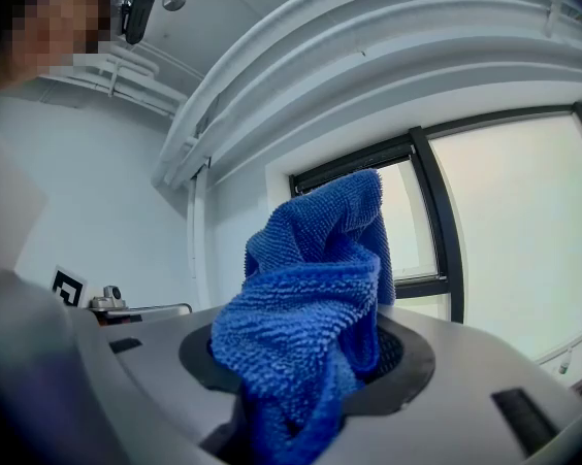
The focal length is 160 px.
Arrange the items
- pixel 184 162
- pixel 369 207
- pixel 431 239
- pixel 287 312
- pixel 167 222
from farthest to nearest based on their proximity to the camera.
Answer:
1. pixel 167 222
2. pixel 184 162
3. pixel 431 239
4. pixel 369 207
5. pixel 287 312

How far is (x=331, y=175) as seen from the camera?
3.239 ft

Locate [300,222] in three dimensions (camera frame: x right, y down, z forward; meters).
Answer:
(0.005, -0.005, 0.075)

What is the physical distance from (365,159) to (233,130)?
0.845 meters

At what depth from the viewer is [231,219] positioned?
1.224 meters

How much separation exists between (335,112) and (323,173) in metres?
0.424

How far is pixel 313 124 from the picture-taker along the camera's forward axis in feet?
2.517

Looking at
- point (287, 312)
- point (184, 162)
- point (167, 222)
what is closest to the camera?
point (287, 312)

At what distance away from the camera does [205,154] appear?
3.245 ft

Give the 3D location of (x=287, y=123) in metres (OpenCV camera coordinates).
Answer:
(-0.034, -0.704, 0.869)

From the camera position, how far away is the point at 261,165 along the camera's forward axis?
1015 mm

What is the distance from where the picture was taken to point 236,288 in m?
1.169

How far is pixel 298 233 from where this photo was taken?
0.248 feet

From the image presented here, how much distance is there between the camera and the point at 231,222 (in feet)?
4.010

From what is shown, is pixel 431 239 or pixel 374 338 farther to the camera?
pixel 431 239

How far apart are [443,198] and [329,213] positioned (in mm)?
930

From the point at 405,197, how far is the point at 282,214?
102.3cm

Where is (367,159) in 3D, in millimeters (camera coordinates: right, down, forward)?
(475, -453, 834)

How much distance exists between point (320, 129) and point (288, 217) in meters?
0.879

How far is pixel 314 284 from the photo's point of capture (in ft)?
0.202

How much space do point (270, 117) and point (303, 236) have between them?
1037 millimetres

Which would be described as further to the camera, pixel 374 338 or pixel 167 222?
pixel 167 222

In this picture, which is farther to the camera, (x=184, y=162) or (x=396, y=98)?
(x=184, y=162)
